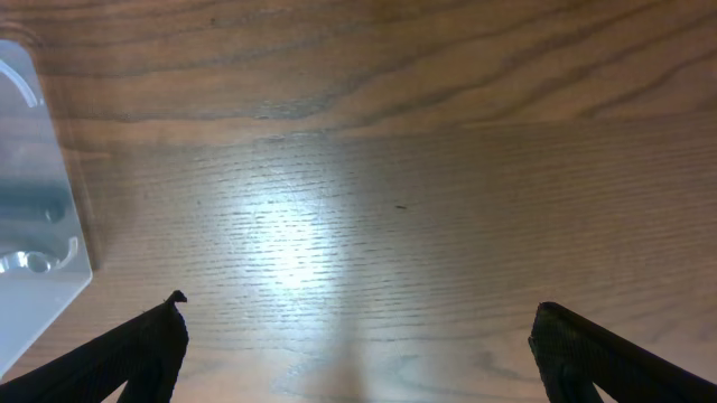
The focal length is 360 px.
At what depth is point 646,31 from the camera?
0.189 meters

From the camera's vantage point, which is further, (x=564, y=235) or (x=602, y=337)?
(x=564, y=235)

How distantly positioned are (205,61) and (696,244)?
0.330 meters

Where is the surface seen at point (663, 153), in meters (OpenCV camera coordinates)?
(0.185, -0.028, 0.215)

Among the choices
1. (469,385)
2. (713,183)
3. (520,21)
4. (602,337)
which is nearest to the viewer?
(602,337)

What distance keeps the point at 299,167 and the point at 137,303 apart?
0.173 m

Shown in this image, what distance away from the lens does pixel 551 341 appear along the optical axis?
86mm

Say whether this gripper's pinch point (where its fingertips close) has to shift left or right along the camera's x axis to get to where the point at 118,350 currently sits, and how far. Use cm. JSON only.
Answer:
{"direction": "left", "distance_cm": 4.5}

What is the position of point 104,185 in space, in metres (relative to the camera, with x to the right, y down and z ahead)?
(-0.163, -0.010, 0.235)

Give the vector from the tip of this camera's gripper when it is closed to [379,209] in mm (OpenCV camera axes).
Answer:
(16, -28, 142)

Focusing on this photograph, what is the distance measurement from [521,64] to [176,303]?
28.4 cm

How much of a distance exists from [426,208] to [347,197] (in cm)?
5.1

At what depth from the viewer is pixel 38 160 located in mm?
227

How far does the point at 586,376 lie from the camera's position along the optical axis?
7.5cm

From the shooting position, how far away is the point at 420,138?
216 mm

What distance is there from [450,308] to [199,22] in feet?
0.803

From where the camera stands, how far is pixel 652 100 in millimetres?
203

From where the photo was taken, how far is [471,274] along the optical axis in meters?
0.255

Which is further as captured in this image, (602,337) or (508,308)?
(508,308)

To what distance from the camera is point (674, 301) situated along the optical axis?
0.851ft

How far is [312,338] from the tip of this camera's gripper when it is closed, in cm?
20.6

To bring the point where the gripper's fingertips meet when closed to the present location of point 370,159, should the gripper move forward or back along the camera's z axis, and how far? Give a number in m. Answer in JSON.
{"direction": "forward", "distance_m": 0.128}

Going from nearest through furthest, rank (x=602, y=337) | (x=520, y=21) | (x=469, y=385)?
(x=602, y=337), (x=520, y=21), (x=469, y=385)

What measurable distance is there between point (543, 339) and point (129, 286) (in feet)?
0.923

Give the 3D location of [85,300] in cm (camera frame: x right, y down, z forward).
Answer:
(-20.7, 7.7, 27.6)

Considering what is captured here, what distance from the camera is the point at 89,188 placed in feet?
0.776

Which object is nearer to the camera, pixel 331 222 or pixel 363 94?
pixel 363 94
